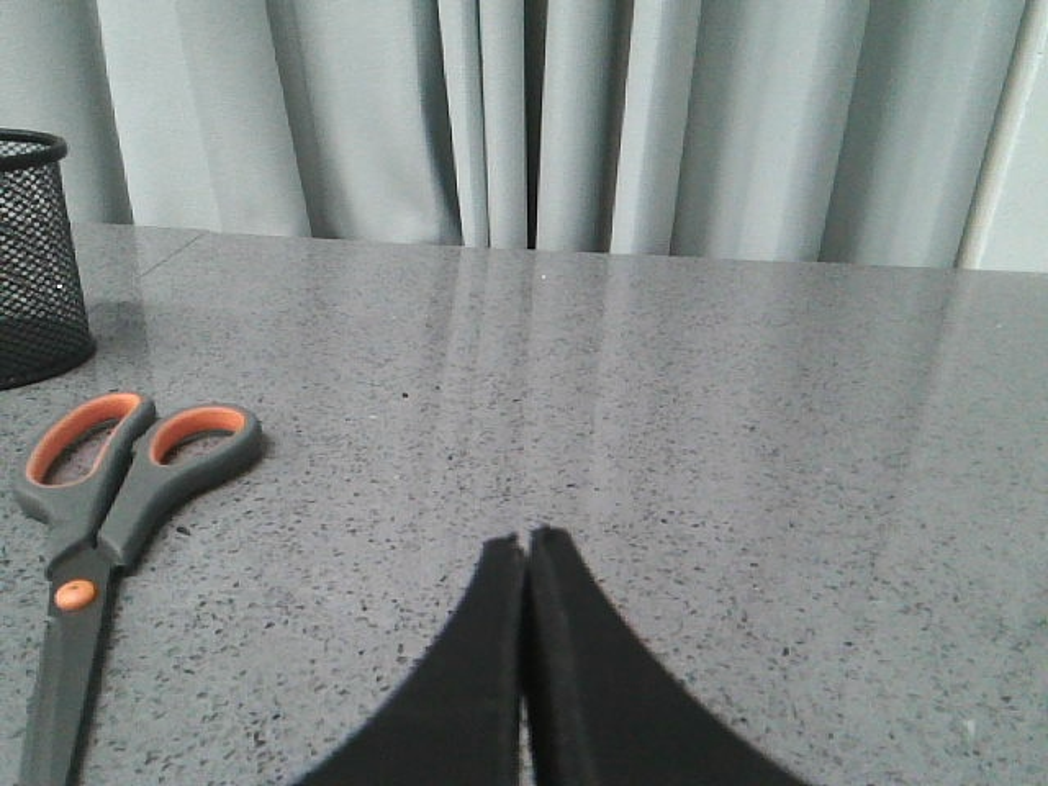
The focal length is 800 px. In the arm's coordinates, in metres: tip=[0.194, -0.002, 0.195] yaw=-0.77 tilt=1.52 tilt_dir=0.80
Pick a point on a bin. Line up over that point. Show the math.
Bin: at (36, 252)
Where the gripper would land: below the picture
Offset right in the picture ≈ -0.211 m
Offset up in the picture ≈ 0.249 m
Picture right, in the arm's axes = (cos(yaw), sin(yaw)) = (cos(-0.77), sin(-0.77)) = (0.718, -0.696)
Picture up, in the arm's axes = (-sin(yaw), cos(yaw)) = (0.696, 0.718)
Move = offset right · picture right + offset up · picture up = -0.211 · (0.718, -0.696) + 0.249 · (0.696, 0.718) = (0.022, 0.326) m
New position = tip + move = (0.194, -0.002) + (0.022, 0.326) = (0.216, 0.324) m
Length of the move = √(0.022² + 0.326²) = 0.327 m
Already lined up (within 0.02 m)? 0.327 ≥ 0.02, so no
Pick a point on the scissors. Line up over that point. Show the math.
Scissors: at (103, 524)
Where the gripper would land: below the picture
Offset right in the picture ≈ -0.132 m
Offset up in the picture ≈ 0.120 m
Picture right, in the arm's axes = (cos(yaw), sin(yaw)) = (cos(-0.77), sin(-0.77)) = (0.718, -0.696)
Picture up, in the arm's axes = (-sin(yaw), cos(yaw)) = (0.696, 0.718)
Move = offset right · picture right + offset up · picture up = -0.132 · (0.718, -0.696) + 0.120 · (0.696, 0.718) = (-0.011, 0.178) m
New position = tip + move = (0.194, -0.002) + (-0.011, 0.178) = (0.183, 0.176) m
Length of the move = √((-0.011)² + 0.178²) = 0.178 m
Already lined up (within 0.02 m)? 0.178 ≥ 0.02, so no
